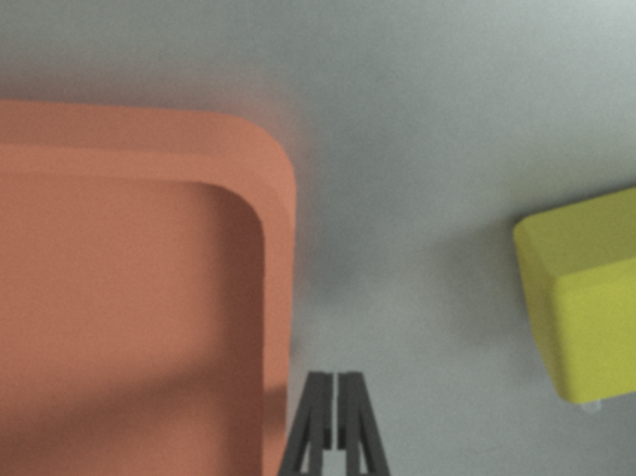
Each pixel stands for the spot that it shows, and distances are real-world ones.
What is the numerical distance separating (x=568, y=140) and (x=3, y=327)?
0.131 m

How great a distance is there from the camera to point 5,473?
0.175m

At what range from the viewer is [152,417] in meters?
0.163

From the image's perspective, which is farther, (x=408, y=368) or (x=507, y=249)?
(x=408, y=368)

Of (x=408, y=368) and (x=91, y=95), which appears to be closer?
(x=91, y=95)

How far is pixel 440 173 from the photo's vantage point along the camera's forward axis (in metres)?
0.128

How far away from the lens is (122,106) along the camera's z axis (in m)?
0.120

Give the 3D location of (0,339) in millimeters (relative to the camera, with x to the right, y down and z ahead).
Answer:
(-73, 24, 148)

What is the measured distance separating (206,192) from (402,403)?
0.263 ft

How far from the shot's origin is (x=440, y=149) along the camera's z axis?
12.5 centimetres

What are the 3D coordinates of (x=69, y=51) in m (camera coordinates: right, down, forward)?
(-0.045, -0.034, 0.114)

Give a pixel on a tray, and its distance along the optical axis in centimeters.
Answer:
(78,301), 14.2 centimeters

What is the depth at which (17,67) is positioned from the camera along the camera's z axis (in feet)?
0.380

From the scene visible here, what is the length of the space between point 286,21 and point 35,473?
141 mm

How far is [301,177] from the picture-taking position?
12.8 cm

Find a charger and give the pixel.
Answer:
[632, 290]

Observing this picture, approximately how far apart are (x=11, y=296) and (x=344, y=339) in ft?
0.250

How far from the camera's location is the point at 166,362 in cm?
15.2
